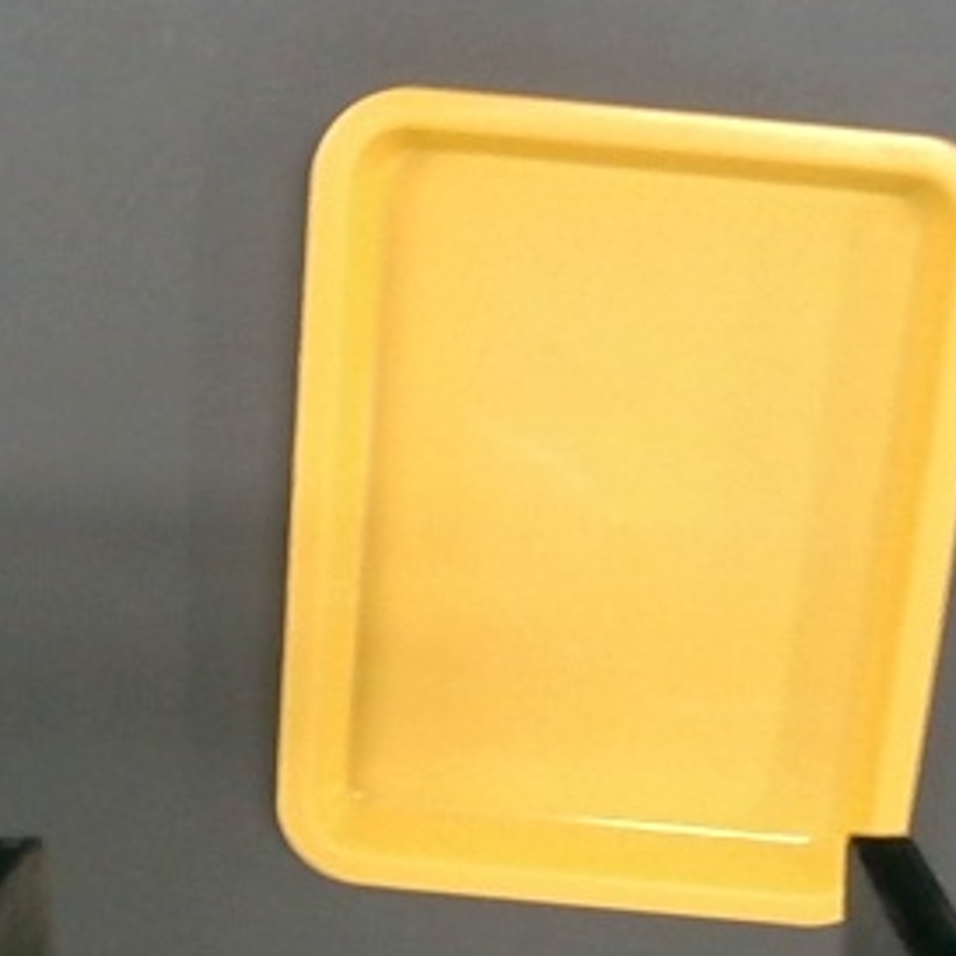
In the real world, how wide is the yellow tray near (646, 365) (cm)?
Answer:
Looks like 26.4 cm.
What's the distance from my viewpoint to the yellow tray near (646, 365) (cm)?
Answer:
55.4 cm.
